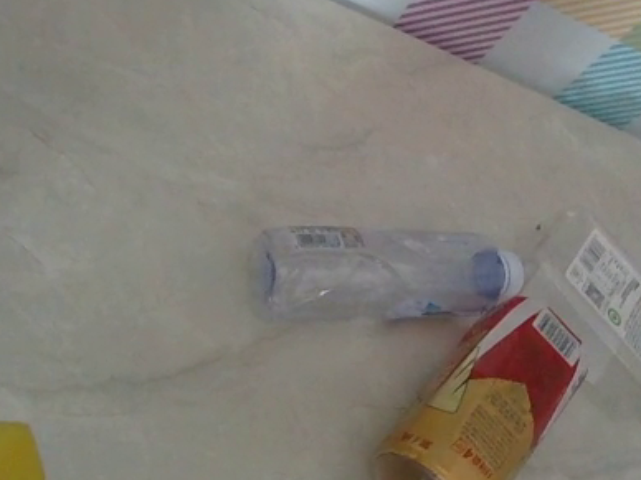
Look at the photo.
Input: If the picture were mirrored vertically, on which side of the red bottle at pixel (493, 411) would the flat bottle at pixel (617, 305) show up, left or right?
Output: Right
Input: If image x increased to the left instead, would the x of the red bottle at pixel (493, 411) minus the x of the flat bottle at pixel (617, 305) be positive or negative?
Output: Positive
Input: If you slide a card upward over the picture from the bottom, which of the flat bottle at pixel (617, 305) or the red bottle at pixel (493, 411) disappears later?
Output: The flat bottle
